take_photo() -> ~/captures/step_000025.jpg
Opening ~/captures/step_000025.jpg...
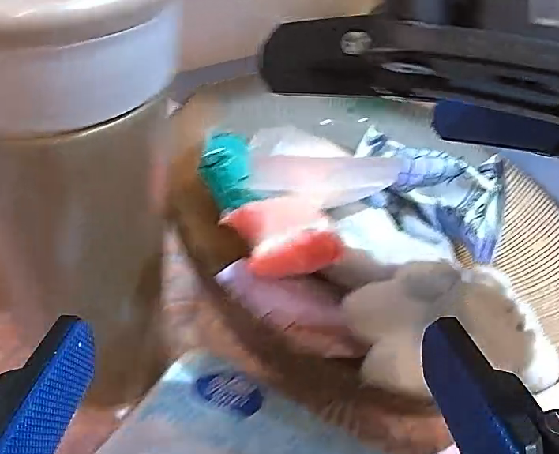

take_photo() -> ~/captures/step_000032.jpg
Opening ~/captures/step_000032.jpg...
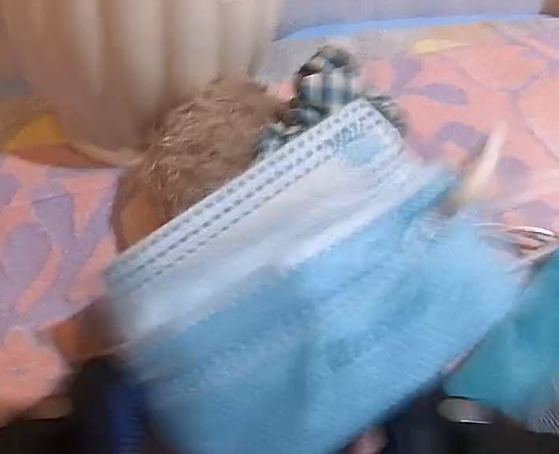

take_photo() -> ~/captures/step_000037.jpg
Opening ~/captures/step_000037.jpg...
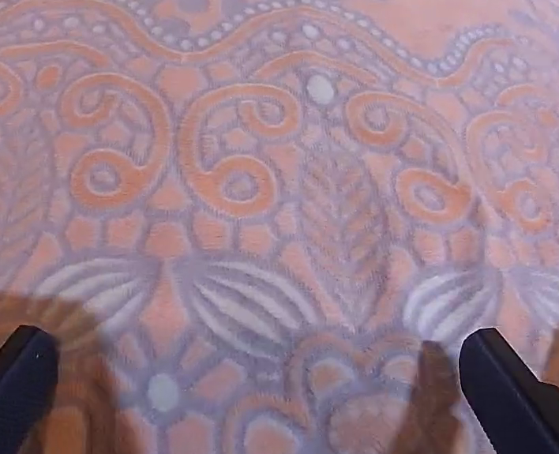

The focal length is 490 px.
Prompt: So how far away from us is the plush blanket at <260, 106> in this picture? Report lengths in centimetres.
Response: 15.9 cm.

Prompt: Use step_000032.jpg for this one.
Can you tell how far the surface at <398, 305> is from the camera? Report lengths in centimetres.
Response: 9.4 cm.

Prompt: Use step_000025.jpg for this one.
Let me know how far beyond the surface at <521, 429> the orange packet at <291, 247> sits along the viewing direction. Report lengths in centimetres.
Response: 14.4 cm.

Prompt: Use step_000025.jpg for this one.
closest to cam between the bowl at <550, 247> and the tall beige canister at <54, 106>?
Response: The tall beige canister.

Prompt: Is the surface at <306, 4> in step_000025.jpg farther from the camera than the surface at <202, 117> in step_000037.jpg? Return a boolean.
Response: True

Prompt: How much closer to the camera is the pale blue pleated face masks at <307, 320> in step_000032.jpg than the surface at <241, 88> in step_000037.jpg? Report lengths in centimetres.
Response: 7.2 cm.

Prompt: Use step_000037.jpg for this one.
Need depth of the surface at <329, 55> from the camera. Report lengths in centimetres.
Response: 17.9 cm.

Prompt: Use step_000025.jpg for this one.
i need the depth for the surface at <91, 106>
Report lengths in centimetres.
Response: 9.9 cm.

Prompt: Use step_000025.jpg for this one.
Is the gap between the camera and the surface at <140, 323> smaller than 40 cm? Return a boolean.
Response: True

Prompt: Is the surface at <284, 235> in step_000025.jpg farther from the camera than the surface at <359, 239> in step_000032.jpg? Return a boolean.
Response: True

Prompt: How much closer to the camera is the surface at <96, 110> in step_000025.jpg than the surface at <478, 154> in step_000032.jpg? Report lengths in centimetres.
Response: 7.6 cm.

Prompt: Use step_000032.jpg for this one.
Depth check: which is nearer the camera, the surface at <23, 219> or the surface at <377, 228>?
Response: The surface at <377, 228>.

